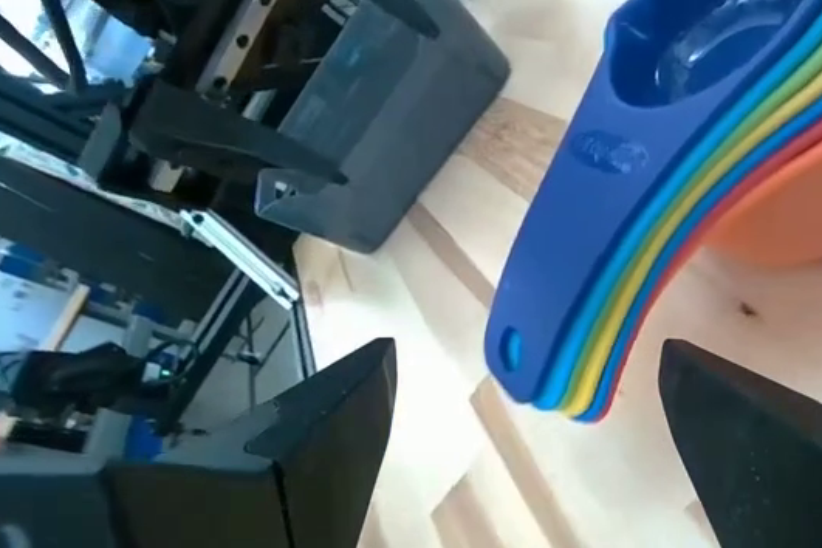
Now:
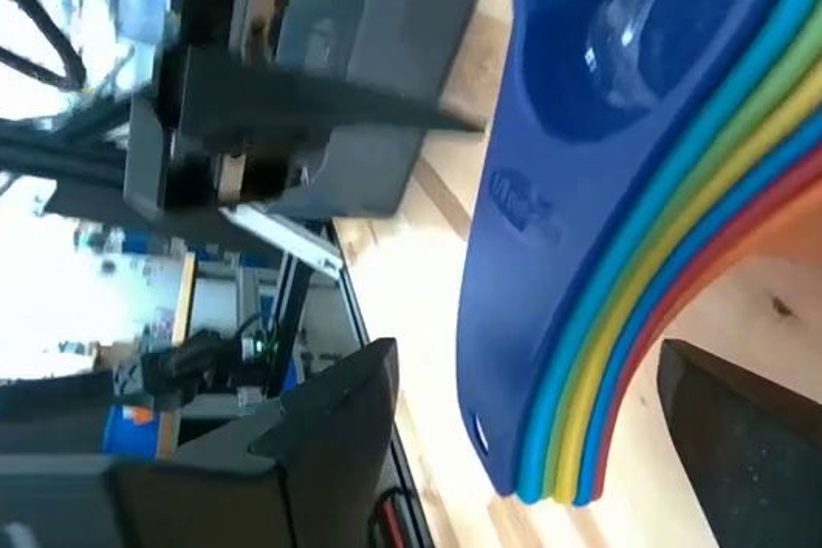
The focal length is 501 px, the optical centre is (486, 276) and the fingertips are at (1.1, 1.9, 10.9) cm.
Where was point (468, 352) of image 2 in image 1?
[517, 275]
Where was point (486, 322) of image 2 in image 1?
[543, 248]
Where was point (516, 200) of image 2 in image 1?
[599, 147]
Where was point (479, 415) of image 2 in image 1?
[516, 330]
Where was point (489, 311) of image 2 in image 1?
[549, 237]
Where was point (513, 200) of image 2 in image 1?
[595, 147]
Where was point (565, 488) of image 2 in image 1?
[580, 402]
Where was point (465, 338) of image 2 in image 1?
[517, 262]
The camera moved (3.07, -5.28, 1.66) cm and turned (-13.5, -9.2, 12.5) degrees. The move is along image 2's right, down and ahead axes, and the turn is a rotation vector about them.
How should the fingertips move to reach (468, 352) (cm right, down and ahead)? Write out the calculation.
Same point in image 1: (517, 275)
Lens distortion: small
Corrected for the turn = (517, 275) rotated by (13.5, 9.2, -12.5) degrees = (587, 138)
Disparity in y = 138 - 352 = -214 px
Pixels from centre = 138 - 276 = -138 px
Depth = (focal length * move down - pixels from centre * move ahead) / disparity = (501 * (-5.28) - (-138) * 1.66) / (-214) = (-2645.28 - (-229.08)) / (-214) = -2416.2 / (-214) = 11.3 cm
Right of the camera = (x - centre x) * depth / focal length = (468 - 486) * 11.3 / 501 = -0.4 cm
Down from the camera = (y - centre y) * depth / focal length = (352 - 276) * 11.3 / 501 = 1.7 cm
From the fingertips = (right, down, depth) - fingertips = (-0.4, 1.7, 11.3) - (1.1, 1.9, 10.9) = (-1.5, -0.2, 0.4) cm
Is that point where the fingertips would close? yes
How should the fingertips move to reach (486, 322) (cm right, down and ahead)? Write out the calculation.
Same point in image 1: (543, 248)
Lens distortion: small
Corrected for the turn = (543, 248) rotated by (13.5, 9.2, -12.5) degrees = (609, 101)
Disparity in y = 101 - 322 = -221 px
Pixels from centre = 101 - 276 = -175 px
Depth = (focal length * move down - pixels from centre * move ahead) / disparity = (501 * (-5.28) - (-175) * 1.66) / (-221) = (-2645.28 - (-290.5)) / (-221) = -2354.78 / (-221) = 10.7 cm
Right of the camera = (x - centre x) * depth / focal length = (486 - 486) * 10.7 / 501 = 0.0 cm
Down from the camera = (y - centre y) * depth / focal length = (322 - 276) * 10.7 / 501 = 1.0 cm
From the fingertips = (right, down, depth) - fingertips = (0.0, 1.0, 10.7) - (1.1, 1.9, 10.9) = (-1.1, -0.9, -0.2) cm
Is that point where the fingertips would close? yes
